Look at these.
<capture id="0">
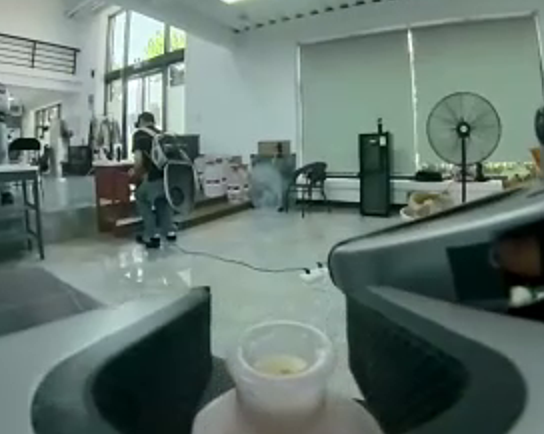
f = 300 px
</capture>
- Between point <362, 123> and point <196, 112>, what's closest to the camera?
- Weighing point <362, 123> against point <196, 112> for camera distance, the nearer is point <362, 123>.
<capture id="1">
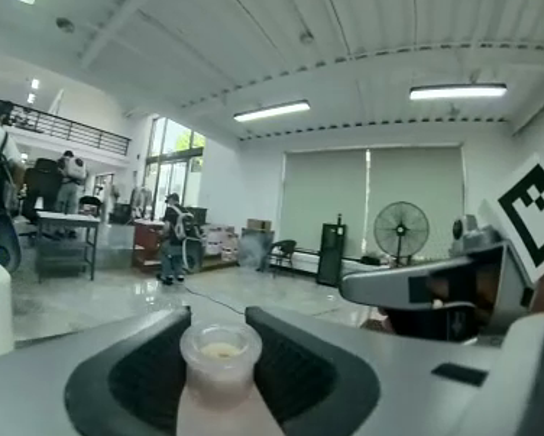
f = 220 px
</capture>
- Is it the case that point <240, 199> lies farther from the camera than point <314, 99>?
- yes
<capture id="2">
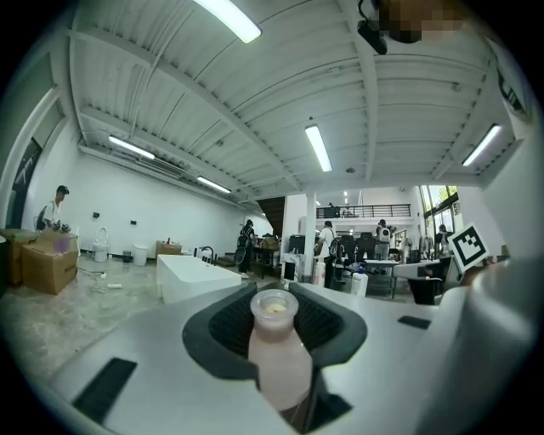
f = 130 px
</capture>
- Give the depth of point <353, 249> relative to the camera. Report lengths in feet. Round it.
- From the viewpoint of this photo, point <353, 249> is 11 ft away.
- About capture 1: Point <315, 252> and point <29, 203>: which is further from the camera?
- Depth comparison of point <315, 252> and point <29, 203>: the farther is point <315, 252>.
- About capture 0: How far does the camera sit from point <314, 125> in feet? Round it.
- The distance from the camera to point <314, 125> is 15 ft.
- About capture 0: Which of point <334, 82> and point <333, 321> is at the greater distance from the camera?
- In terms of distance to the camera, between point <334, 82> and point <333, 321> the larger belongs to point <334, 82>.
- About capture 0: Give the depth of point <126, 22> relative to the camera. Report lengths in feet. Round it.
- Looking through the camera, point <126, 22> is about 18 ft away.
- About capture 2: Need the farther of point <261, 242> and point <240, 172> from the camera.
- Between point <261, 242> and point <240, 172>, the object deeper in the scene is point <261, 242>.
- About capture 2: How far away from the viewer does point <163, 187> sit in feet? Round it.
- Along the camera's viewing axis, point <163, 187> is 11 ft out.
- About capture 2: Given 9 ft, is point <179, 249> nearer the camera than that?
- no
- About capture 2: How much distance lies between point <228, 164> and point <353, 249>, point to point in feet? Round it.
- The actual distance between point <228, 164> and point <353, 249> is close to 14 ft.
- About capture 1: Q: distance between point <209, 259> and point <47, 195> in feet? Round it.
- The Euclidean distance from point <209, 259> to point <47, 195> measures 10 ft.
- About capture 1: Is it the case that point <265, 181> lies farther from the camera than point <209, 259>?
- yes
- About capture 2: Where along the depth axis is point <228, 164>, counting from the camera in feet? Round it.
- The range from the camera to point <228, 164> is 11 ft.
